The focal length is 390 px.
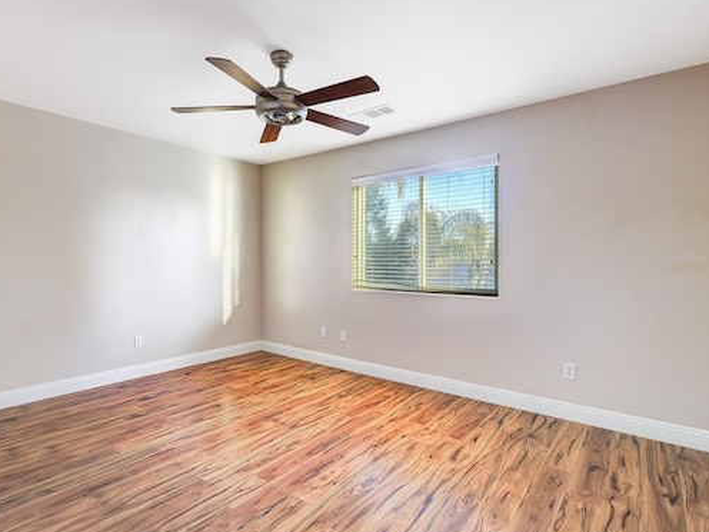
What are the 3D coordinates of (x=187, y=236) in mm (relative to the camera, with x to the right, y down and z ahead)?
(-1954, -344, 4420)

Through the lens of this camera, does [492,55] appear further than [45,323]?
No

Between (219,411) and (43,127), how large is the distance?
2912 millimetres

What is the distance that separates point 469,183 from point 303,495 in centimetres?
287

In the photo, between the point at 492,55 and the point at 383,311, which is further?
the point at 383,311

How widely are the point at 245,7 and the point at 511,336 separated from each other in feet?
10.0

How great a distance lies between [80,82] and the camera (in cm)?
273

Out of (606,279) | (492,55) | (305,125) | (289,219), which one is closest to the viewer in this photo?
(492,55)

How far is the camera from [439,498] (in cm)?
209

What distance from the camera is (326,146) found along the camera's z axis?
14.5ft

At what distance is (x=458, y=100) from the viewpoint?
3205 millimetres

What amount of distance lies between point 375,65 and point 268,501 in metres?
2.69

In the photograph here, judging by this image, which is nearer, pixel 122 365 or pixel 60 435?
pixel 60 435

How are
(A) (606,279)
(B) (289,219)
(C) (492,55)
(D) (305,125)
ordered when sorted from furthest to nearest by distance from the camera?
(B) (289,219), (D) (305,125), (A) (606,279), (C) (492,55)

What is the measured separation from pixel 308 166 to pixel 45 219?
276cm

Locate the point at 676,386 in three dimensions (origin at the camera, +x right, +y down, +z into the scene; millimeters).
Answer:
(2159, 813, 2788)

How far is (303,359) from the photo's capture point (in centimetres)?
480

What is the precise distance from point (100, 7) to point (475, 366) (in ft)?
12.1

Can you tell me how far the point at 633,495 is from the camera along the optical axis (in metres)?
2.17

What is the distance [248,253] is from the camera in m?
5.12

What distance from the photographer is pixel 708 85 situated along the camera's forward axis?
269cm

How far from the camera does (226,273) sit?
487 cm

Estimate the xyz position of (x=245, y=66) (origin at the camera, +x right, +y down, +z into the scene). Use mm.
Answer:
(-740, -1339, 2560)
